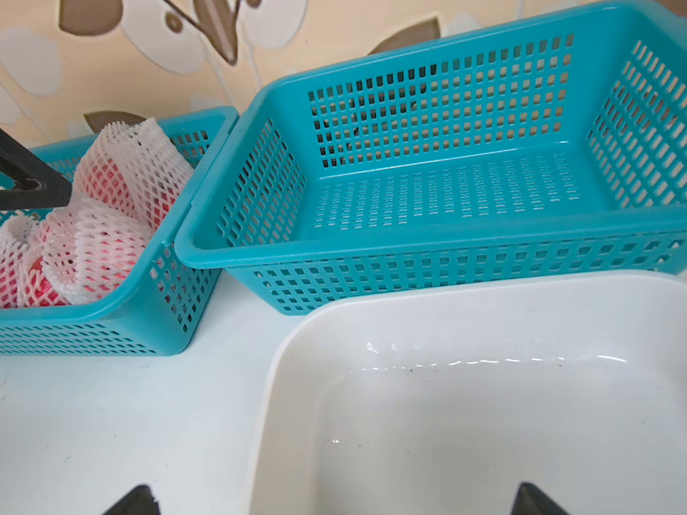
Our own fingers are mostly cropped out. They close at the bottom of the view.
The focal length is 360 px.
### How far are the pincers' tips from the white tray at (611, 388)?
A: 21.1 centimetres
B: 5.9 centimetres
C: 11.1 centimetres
A

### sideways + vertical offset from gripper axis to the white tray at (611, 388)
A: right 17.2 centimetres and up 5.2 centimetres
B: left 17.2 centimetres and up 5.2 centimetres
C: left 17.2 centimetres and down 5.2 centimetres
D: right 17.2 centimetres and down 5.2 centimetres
D

